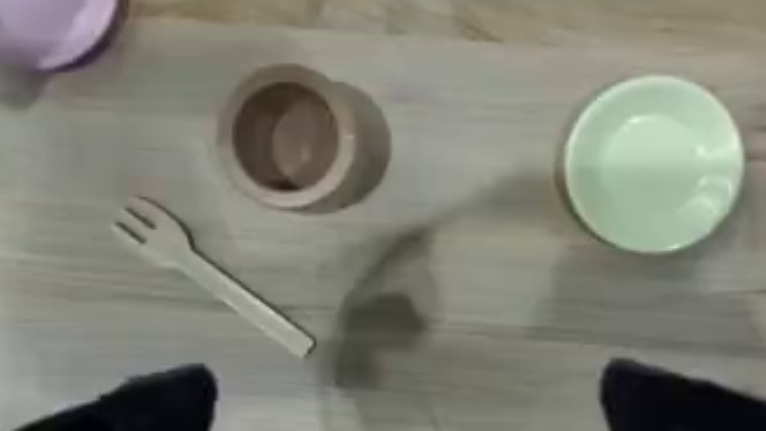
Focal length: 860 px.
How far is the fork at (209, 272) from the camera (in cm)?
41.9
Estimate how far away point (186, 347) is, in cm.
41.9
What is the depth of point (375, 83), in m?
0.403
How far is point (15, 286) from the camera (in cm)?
42.1
